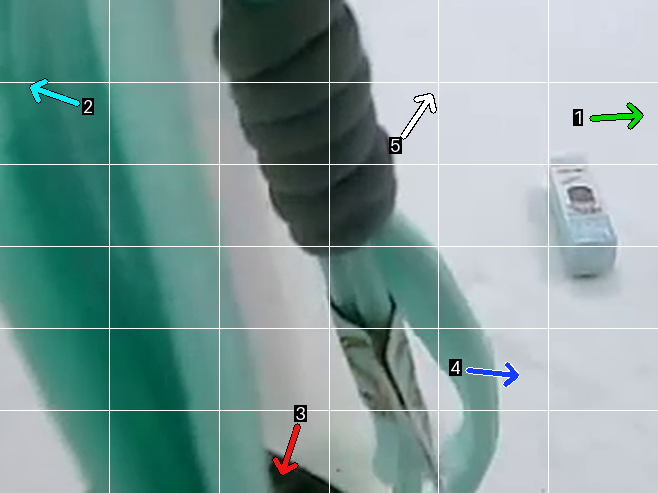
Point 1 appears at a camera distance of 370 mm.
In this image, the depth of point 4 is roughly 292 mm.
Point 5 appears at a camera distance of 405 mm.
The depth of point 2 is 83 mm.
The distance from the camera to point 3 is 123 mm.
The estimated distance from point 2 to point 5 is 333 mm.
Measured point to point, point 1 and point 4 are 132 mm apart.
